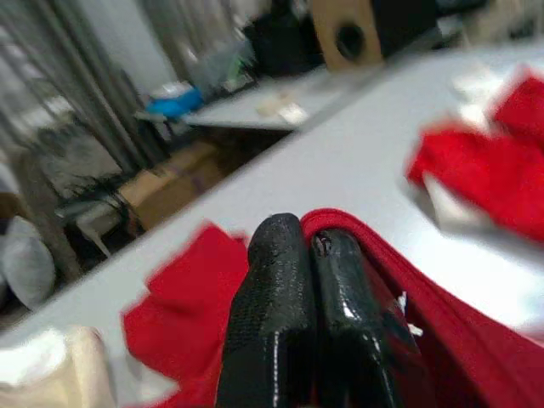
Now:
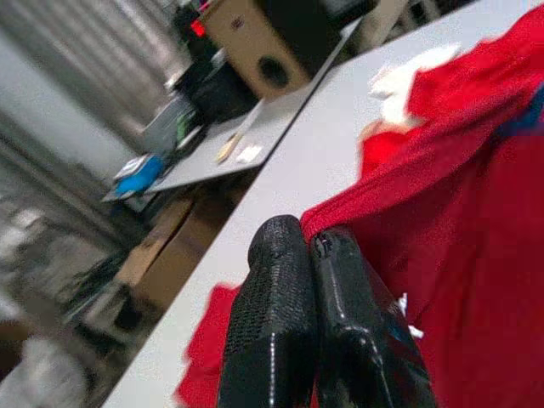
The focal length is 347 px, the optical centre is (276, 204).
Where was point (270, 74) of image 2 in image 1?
[347, 43]
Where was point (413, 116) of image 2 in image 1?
[496, 122]
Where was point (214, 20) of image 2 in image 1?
out of view
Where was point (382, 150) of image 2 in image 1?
[445, 145]
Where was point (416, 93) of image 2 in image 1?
[510, 97]
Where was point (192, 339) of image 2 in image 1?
[160, 270]
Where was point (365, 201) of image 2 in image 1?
moved
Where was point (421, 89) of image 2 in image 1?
[519, 94]
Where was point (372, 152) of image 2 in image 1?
[433, 145]
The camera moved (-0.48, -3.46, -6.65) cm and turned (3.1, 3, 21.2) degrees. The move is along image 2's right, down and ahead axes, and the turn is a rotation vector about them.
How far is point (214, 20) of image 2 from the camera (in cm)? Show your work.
Same point in image 1: out of view, so can't triangulate
Depth by eye ≈ 100.2 cm
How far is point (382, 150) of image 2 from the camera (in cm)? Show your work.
Same point in image 1: (445, 145)
Lens distortion: small
Corrected for the turn = (445, 145) rotated by (-3.1, -3, -21.2) degrees = (394, 113)
Parallax in y = 113 - 150 = -37 px
Pixels from centre = 113 - 204 = -91 px
Depth = (focal length × move down - pixels from centre × move ahead) / parallax = (347 × (-3.46) - (-91) × (-6.65)) / (-37) = (-1200.62 - 605.15) / (-37) = -1805.77 / (-37) = 48.8 cm
